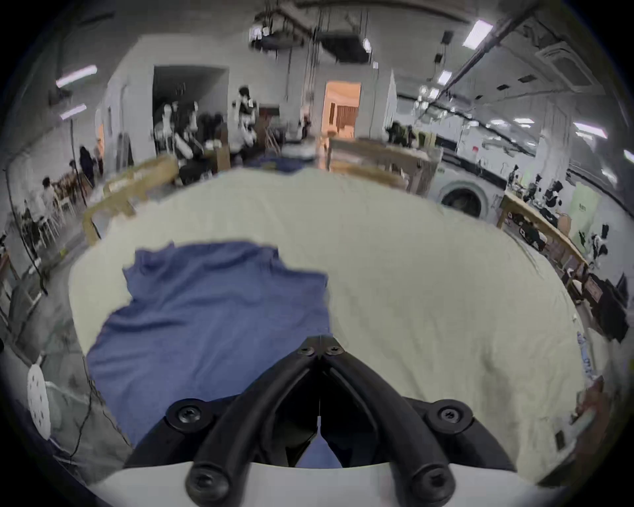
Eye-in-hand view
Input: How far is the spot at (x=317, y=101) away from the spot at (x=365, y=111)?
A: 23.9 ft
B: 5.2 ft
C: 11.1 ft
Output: B
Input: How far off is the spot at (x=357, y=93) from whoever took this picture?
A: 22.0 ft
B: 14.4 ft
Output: B
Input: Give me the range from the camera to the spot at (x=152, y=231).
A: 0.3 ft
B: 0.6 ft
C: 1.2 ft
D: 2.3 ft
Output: C
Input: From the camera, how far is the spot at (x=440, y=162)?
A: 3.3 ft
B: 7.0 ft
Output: A
